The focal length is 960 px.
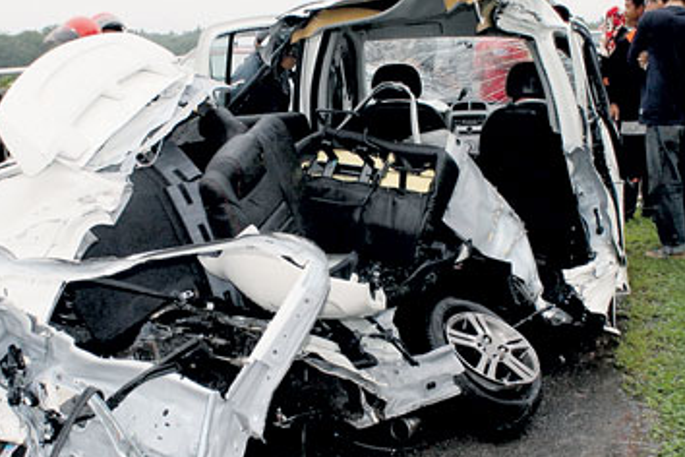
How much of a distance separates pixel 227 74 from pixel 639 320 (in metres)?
4.23

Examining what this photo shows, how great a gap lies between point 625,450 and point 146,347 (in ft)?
6.93

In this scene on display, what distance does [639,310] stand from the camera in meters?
6.23

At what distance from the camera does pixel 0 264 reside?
303 centimetres

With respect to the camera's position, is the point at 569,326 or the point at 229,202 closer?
the point at 229,202

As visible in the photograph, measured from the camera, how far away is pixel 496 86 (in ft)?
25.0

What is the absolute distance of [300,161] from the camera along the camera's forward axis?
456cm

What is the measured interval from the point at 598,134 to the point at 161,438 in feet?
13.1

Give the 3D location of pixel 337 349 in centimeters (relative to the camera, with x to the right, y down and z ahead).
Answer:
(-2, 48, 382)

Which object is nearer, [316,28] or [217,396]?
[217,396]

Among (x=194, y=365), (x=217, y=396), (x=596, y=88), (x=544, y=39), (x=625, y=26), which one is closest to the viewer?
(x=217, y=396)

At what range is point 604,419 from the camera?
179 inches

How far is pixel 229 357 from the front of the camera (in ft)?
11.9

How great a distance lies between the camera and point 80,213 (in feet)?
10.9

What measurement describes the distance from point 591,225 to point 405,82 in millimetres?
1690

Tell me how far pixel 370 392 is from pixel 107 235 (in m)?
1.22

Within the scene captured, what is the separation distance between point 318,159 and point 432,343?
1063 millimetres

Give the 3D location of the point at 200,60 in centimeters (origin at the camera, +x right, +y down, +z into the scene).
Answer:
(-129, -152, 878)

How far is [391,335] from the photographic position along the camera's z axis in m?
4.00

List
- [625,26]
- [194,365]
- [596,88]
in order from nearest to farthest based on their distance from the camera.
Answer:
1. [194,365]
2. [596,88]
3. [625,26]

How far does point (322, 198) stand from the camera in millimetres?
4538

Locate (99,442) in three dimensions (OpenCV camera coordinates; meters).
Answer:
(-0.70, 0.62, 2.73)

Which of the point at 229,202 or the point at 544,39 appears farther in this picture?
the point at 544,39
